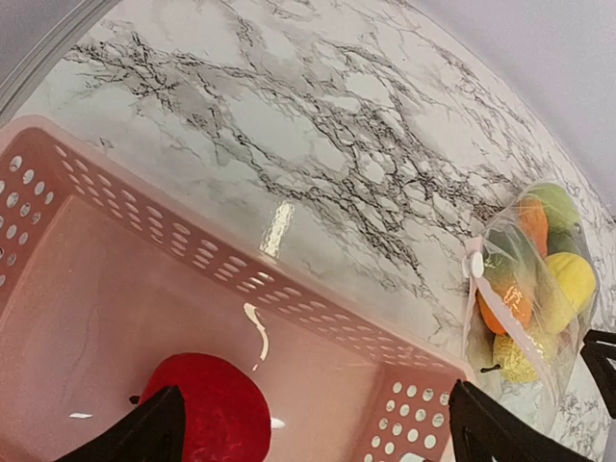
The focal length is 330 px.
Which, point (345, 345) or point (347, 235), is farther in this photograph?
point (347, 235)

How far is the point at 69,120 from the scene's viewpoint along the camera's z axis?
0.601ft

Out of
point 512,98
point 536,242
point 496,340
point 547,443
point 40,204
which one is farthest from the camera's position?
point 512,98

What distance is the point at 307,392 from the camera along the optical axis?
21.1 cm

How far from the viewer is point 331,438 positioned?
0.685 feet

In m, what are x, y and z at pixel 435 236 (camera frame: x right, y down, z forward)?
(0.117, -0.001, 0.297)

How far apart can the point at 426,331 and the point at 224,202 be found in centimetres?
20.0

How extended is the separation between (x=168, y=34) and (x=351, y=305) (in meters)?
0.270

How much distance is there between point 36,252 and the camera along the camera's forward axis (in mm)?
157

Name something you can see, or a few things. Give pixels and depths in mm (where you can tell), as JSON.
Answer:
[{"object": "zip strip", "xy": [500, 308]}, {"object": "red apple", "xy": [207, 409], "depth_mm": 128}, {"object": "pink basket", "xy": [192, 245]}]

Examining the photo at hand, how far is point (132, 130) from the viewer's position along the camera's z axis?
0.203m

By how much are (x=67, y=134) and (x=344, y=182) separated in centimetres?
20.6

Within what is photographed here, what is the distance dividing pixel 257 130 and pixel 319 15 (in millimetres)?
184

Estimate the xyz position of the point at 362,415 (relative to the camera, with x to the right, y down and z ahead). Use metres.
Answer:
(0.037, 0.136, 0.222)

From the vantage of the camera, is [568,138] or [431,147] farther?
[568,138]

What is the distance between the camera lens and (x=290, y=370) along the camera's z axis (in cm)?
21.0

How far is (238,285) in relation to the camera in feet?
0.618

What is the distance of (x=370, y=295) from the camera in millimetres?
252
